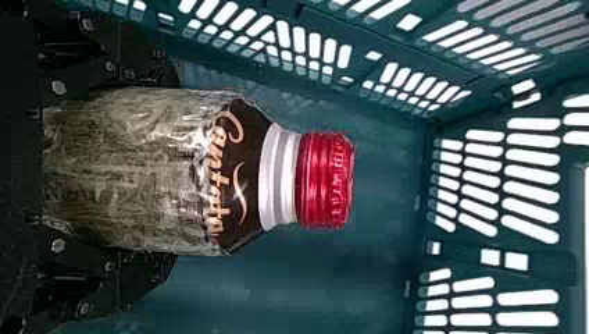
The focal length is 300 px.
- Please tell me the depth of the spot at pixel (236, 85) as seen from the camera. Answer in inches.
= 11.9
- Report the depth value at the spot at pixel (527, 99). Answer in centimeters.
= 24.8
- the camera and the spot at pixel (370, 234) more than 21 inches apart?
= no
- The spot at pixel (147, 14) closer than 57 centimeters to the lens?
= yes
